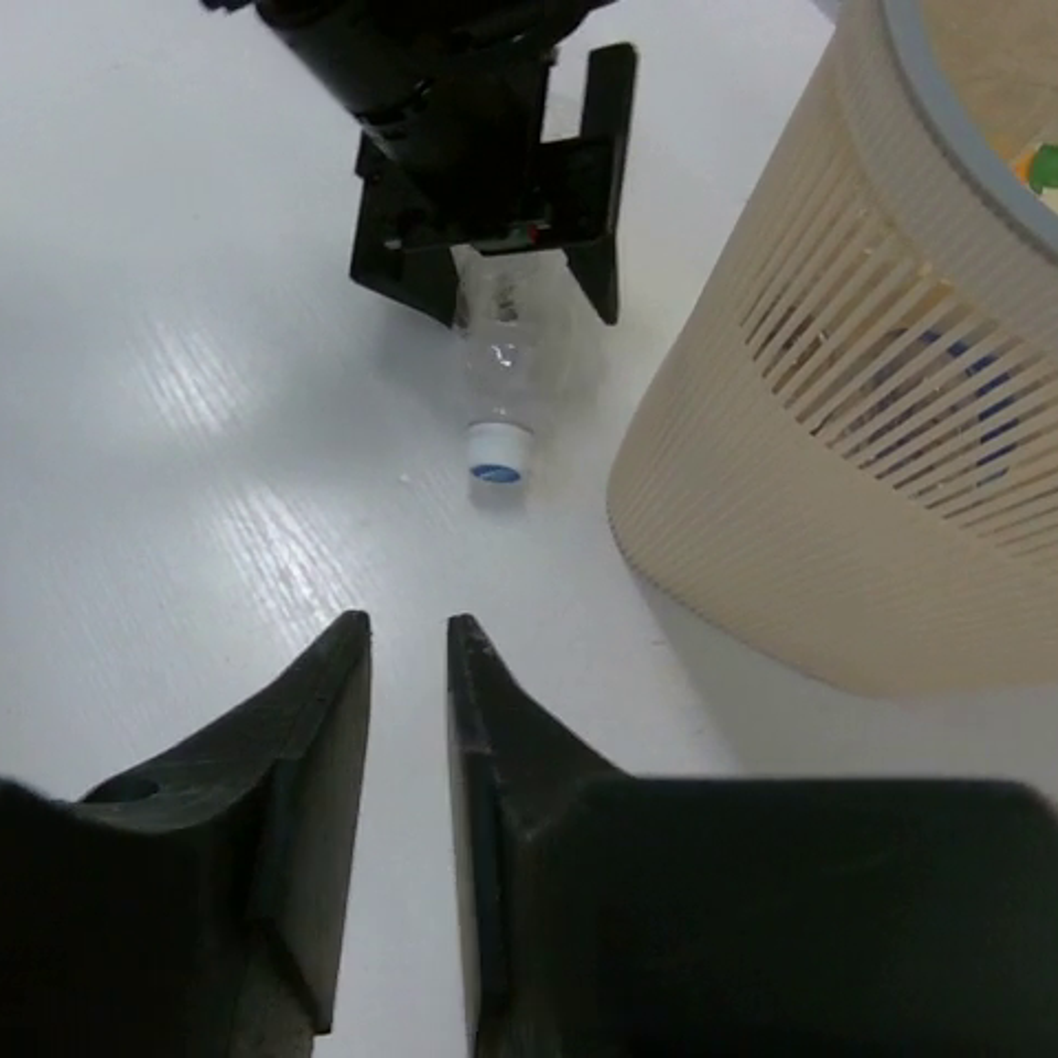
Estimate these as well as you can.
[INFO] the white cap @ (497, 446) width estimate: 3 cm
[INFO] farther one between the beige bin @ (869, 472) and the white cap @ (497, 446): The white cap
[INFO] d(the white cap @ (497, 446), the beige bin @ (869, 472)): 20 cm
